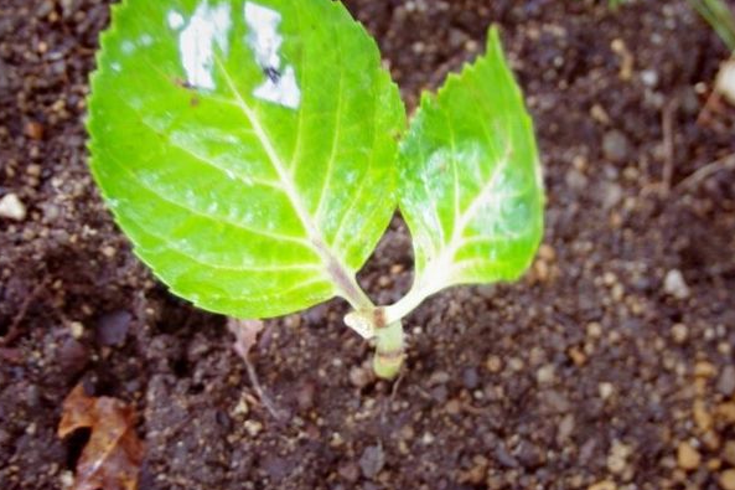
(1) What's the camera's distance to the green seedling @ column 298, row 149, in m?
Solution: 0.203 metres
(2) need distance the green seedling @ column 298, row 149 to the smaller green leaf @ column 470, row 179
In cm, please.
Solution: 3.8 centimetres
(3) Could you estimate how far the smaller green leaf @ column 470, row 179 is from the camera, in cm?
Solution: 20.8 centimetres
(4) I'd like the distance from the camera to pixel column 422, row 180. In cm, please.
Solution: 21.3 centimetres
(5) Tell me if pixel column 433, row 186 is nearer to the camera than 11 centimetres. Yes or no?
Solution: no
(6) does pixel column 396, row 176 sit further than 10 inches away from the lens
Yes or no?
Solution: no
